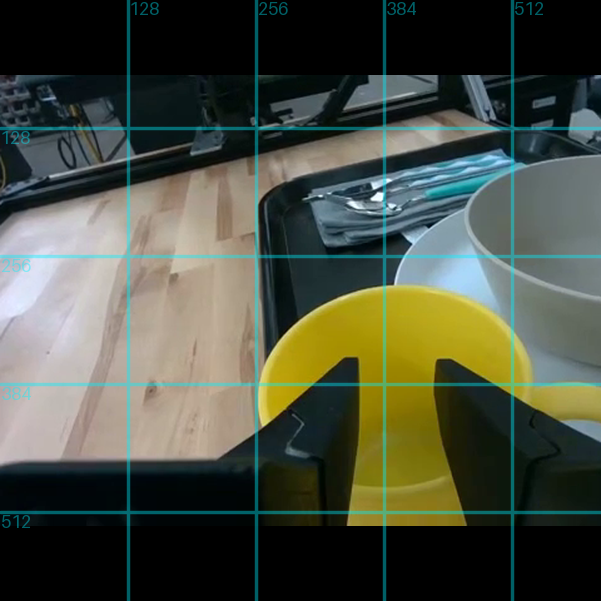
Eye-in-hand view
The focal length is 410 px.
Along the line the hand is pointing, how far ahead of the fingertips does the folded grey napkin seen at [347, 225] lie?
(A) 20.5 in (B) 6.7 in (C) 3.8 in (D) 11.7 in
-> D
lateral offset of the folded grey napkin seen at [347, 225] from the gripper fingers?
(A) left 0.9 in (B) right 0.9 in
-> A
